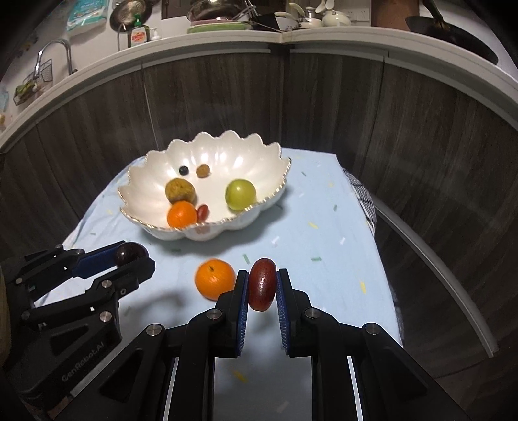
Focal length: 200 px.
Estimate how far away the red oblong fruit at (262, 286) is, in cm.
12.1
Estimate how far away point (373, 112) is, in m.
0.325
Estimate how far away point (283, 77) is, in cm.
54.3
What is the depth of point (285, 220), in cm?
29.9
